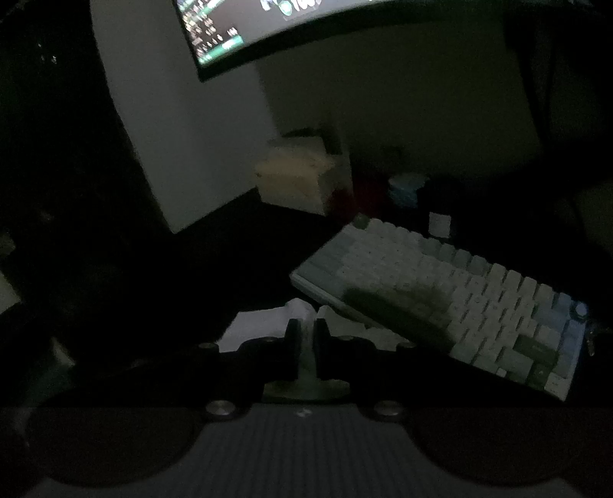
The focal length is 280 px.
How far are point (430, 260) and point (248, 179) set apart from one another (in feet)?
2.181

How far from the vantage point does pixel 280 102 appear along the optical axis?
560mm

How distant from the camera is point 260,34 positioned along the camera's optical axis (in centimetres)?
19.1

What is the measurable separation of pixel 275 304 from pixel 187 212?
99.8 cm

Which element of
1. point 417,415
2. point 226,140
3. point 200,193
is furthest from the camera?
point 200,193

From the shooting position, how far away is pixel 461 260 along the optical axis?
0.261 metres

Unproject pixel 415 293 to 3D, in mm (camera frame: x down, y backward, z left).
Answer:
(40, -254, -105)

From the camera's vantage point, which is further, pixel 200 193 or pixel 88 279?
pixel 200 193

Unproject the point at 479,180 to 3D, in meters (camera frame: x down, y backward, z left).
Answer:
(-0.111, -0.374, -0.274)

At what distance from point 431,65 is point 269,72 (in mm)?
354

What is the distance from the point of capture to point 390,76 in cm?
37.6

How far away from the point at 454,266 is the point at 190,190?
1.071m

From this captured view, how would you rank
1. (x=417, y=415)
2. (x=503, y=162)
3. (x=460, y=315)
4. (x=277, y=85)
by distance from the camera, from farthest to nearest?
1. (x=277, y=85)
2. (x=503, y=162)
3. (x=460, y=315)
4. (x=417, y=415)

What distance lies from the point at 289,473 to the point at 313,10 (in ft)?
0.776

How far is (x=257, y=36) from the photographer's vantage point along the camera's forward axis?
19.4cm

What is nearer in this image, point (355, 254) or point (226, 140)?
point (355, 254)

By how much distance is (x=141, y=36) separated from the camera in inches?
27.32

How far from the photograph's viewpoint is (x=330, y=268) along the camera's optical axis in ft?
1.028

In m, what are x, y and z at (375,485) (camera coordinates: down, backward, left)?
(0.039, -0.034, -0.012)

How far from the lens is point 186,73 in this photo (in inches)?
29.42

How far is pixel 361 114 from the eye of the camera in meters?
0.458

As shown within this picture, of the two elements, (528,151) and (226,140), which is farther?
(226,140)

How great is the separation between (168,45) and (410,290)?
1088 mm
